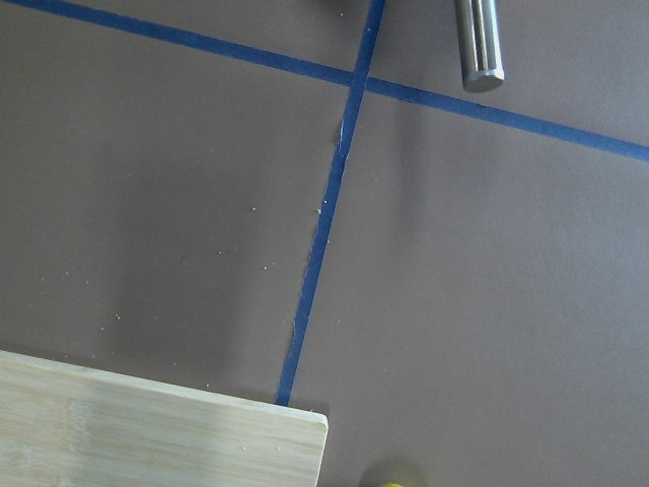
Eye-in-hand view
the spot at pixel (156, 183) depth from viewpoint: 33.3 cm
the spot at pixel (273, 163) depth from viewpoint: 33.5 cm
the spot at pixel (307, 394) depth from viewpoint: 34.6 cm
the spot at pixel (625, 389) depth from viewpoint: 35.4 cm
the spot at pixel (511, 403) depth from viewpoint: 35.1 cm
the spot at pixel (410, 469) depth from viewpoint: 35.2 cm
